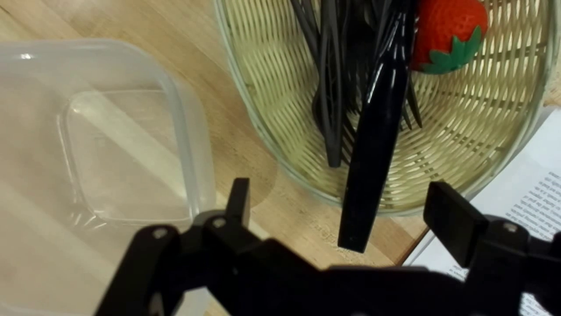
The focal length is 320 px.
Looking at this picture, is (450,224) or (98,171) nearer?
(450,224)

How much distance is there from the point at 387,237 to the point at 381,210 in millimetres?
76

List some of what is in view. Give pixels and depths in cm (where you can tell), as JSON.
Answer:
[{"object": "wicker basket", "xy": [465, 123], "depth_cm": 19.7}, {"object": "clear tub", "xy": [194, 145]}]

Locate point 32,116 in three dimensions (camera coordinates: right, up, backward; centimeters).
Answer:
(-20.6, 3.5, -26.7)

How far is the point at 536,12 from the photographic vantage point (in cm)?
16.2

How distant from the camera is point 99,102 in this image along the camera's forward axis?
0.255 m

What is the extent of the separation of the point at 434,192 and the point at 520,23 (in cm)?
10.2

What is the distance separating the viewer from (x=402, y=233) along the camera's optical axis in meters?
0.254

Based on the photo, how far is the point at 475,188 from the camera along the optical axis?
18.0cm

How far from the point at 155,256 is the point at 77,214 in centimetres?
24.5

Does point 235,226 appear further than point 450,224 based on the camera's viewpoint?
No

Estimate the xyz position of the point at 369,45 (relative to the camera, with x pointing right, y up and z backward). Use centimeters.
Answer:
(5.3, 6.8, -19.4)

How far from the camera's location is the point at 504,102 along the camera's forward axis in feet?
0.588

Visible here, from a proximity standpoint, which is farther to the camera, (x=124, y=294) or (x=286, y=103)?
(x=286, y=103)

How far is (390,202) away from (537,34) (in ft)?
0.376

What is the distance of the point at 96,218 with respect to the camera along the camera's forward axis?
0.288 metres

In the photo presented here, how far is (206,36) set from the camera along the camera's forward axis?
230mm

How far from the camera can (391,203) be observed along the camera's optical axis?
0.644ft
